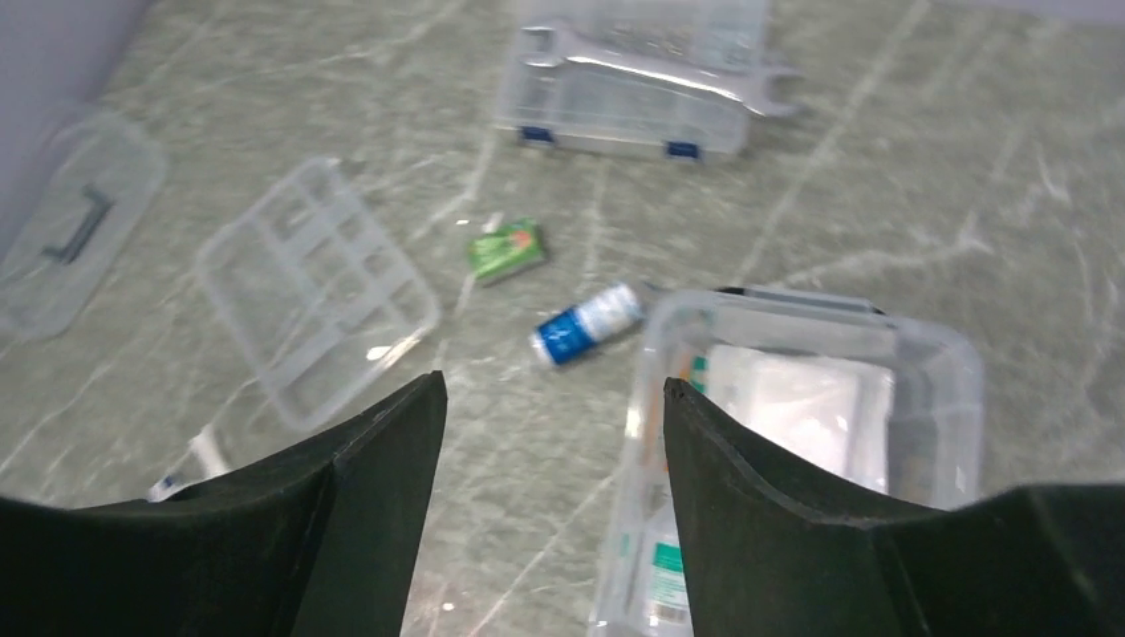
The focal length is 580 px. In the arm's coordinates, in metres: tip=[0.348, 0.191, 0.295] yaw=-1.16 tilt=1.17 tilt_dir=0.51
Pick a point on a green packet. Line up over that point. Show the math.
Green packet: at (504, 251)
Going straight down, the gripper lands at: (654, 451)
Offset right in the picture: about -0.111 m
Offset up in the picture: about 0.155 m
Picture right, in the arm's axes = (cos(yaw), sin(yaw)) = (cos(-1.16), sin(-1.16)) = (0.399, -0.917)
Picture up, in the arm's axes = (-sin(yaw), cos(yaw)) = (0.917, 0.399)
Move = offset right * picture right + offset up * picture up = -0.111 * (0.399, -0.917) + 0.155 * (0.917, 0.399) = (0.098, 0.164) m
Goal = tip + move = (0.348, 0.191) + (0.098, 0.164) = (0.446, 0.355) m
Length of the move = sqrt(0.098^2 + 0.164^2) = 0.191 m
Already lined up (within 0.02 m)? 0.191 >= 0.02, so no
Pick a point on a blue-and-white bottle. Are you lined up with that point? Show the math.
Blue-and-white bottle: at (588, 323)
Going straight down, the gripper lands at: (654, 451)
Offset right in the picture: about -0.041 m
Offset up in the picture: about 0.090 m
Picture right, in the arm's axes = (cos(yaw), sin(yaw)) = (cos(-1.16), sin(-1.16)) = (0.399, -0.917)
Picture up, in the arm's axes = (-sin(yaw), cos(yaw)) = (0.917, 0.399)
Move = offset right * picture right + offset up * picture up = -0.041 * (0.399, -0.917) + 0.090 * (0.917, 0.399) = (0.066, 0.074) m
Goal = tip + move = (0.348, 0.191) + (0.066, 0.074) = (0.414, 0.265) m
Length of the move = sqrt(0.066^2 + 0.074^2) = 0.099 m
Lined up (within 0.02 m)? 0.099 >= 0.02, so no
